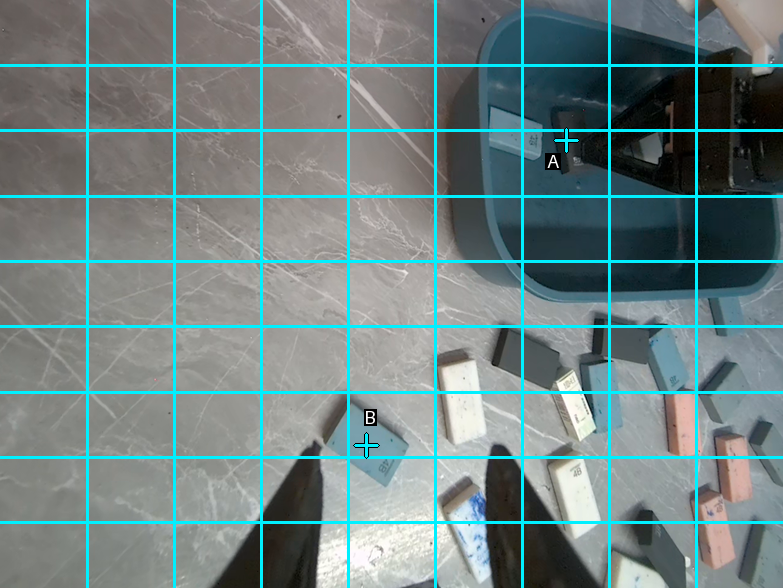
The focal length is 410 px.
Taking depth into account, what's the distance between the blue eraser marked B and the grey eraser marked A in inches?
I get 9.5 in.
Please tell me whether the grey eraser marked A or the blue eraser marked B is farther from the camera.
The grey eraser is more distant.
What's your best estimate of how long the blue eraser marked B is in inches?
Looks like 1.7 in.
